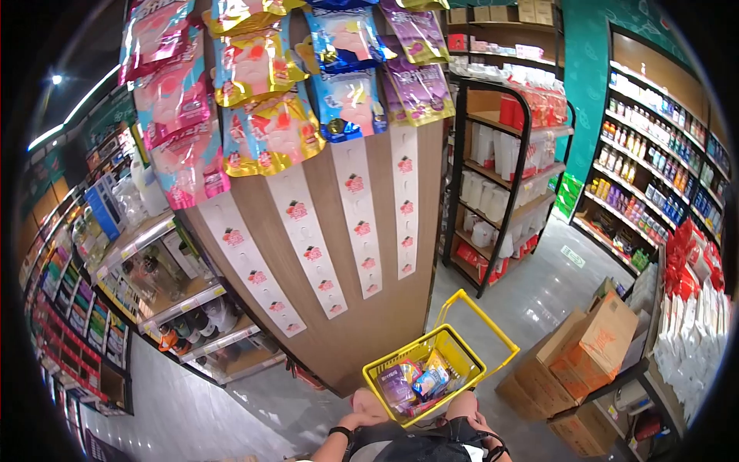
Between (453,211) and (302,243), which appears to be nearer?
(302,243)

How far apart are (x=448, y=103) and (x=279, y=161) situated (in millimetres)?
280

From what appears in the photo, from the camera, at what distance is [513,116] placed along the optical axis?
31.83 inches

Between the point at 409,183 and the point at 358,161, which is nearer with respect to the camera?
the point at 358,161

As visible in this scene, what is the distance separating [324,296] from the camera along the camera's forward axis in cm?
54.4

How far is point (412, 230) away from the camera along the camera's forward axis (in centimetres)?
57.2

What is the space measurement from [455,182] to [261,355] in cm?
165.3

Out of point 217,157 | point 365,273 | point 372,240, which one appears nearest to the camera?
point 217,157

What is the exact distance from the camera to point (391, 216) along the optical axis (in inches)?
20.28

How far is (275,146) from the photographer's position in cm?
26.0

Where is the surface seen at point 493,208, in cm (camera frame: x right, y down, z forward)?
(63.4, -18.7, 120.4)

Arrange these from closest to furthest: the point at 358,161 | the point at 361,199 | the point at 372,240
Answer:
1. the point at 358,161
2. the point at 361,199
3. the point at 372,240

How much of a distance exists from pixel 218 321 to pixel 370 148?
1091 mm

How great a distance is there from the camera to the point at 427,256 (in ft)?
2.223

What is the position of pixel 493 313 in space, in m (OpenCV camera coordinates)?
(0.928, 0.585, 1.708)

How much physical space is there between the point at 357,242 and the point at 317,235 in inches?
3.81

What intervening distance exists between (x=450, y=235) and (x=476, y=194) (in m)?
0.448

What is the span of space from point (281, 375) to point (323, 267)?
3.933ft

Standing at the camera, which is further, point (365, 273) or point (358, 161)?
point (365, 273)

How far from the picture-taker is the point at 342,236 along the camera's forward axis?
1.551 ft

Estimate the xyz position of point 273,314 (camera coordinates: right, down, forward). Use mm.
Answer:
(-244, 166, 489)

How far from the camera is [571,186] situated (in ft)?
6.406

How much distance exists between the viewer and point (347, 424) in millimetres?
464
